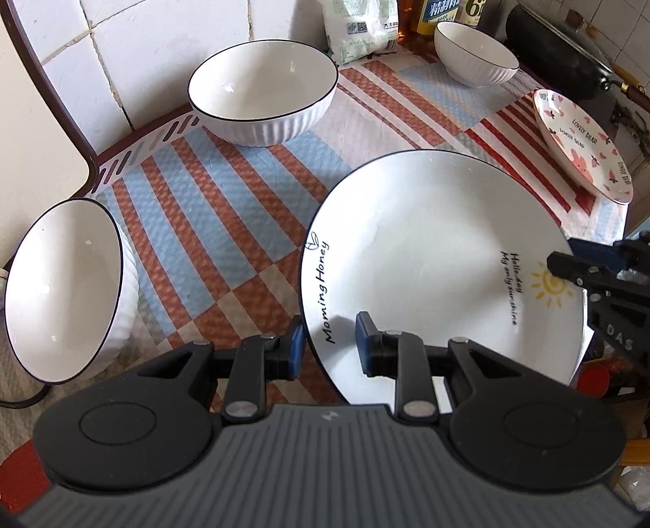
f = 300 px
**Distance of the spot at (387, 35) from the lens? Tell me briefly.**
Roughly 28.9 centimetres from the viewpoint.

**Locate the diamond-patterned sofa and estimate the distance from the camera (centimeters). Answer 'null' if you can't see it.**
null

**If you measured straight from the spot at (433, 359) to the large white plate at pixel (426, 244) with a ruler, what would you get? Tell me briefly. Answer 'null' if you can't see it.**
approx 12.1 centimetres

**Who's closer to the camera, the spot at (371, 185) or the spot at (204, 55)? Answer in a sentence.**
The spot at (371, 185) is in front.

